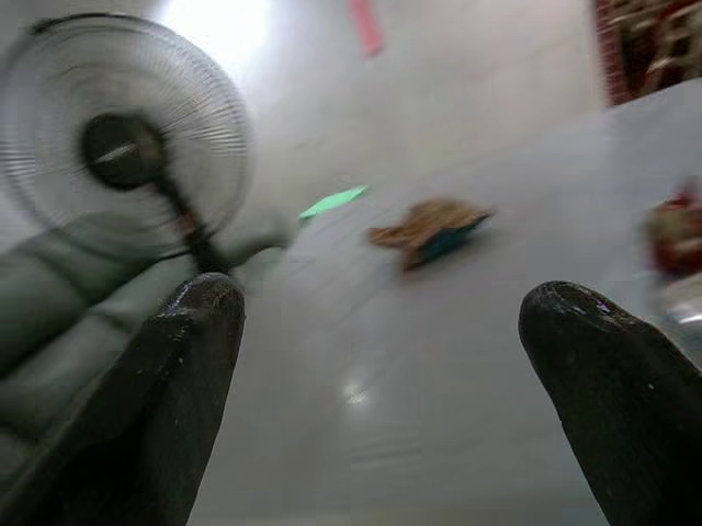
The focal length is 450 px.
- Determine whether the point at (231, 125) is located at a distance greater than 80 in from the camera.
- No.
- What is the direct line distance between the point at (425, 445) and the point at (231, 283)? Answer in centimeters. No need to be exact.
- About 22 cm.
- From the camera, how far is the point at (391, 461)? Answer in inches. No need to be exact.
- About 11 in.
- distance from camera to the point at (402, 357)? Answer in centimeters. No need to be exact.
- About 37 cm.
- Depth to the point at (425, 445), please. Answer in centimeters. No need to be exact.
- About 28 cm.
